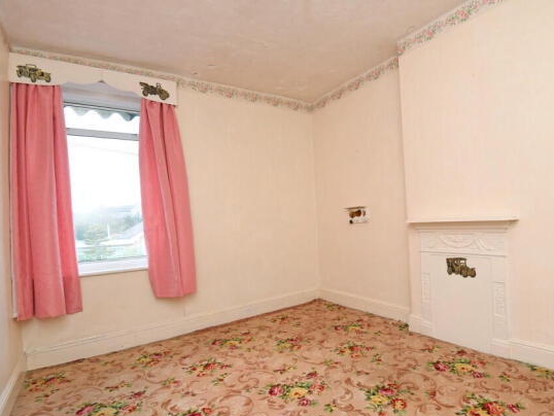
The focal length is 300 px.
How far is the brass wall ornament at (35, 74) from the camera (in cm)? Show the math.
Edges: (16, 67), (51, 80)
Real span ≈ 29.0 cm
Span in the image = √((51 − 16)² + (80 − 67)²) = 37 px
Distance from the camera = focal length × real span ÷ span in the image = 300 × 29.0 ÷ 37 = 235.1 cm
